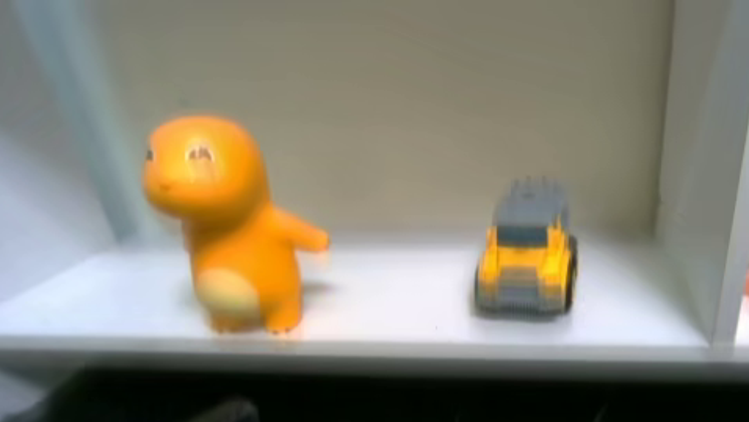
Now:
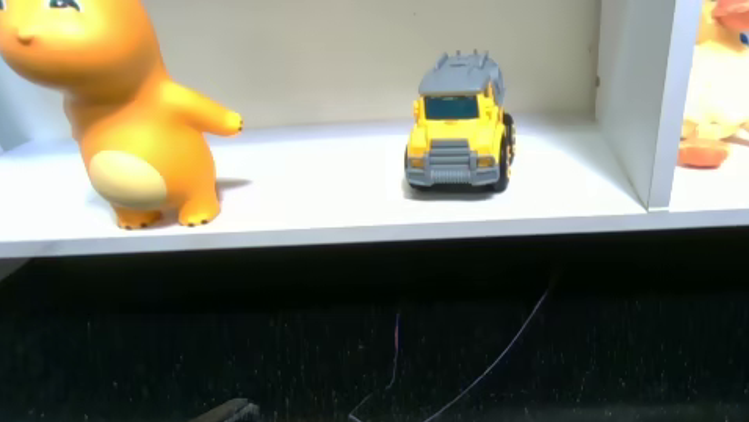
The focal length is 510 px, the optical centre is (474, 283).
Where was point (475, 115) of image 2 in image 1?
[544, 245]
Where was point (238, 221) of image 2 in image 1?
[318, 330]
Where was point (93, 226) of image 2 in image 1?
[186, 326]
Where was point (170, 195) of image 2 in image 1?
[261, 307]
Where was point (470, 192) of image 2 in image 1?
[535, 314]
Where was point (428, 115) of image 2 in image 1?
[500, 242]
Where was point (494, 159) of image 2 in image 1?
[560, 287]
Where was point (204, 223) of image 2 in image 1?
[287, 330]
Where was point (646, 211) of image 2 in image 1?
[709, 344]
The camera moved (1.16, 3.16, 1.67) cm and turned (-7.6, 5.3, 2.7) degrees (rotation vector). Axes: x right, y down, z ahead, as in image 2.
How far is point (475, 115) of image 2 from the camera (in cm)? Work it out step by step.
Match in image 1: (544, 245)
Lens distortion: small
Corrected for the turn = (544, 245) rotated by (7.6, -5.3, -2.7) degrees = (494, 174)
Shift in y = 174 - 115 = 59 px
Pixels from centre = 174 - 283 = -109 px
Depth = (focal length × move down - pixels from centre × move ahead) / shift = (510 × 3.16 - (-109) × 1.67) / 59 = (1611.6 - (-182.03)) / 59 = 1793.63 / 59 = 30.4 cm
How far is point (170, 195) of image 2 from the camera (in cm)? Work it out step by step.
Match in image 1: (261, 307)
Lens distortion: small
Corrected for the turn = (261, 307) rotated by (7.6, -5.3, -2.7) degrees = (203, 250)
Shift in y = 250 - 195 = 55 px
Pixels from centre = 250 - 283 = -33 px
Depth = (focal length × move down - pixels from centre × move ahead) / shift = (510 × 3.16 - (-33) × 1.67) / 55 = (1611.6 - (-55.11)) / 55 = 1666.71 / 55 = 30.3 cm
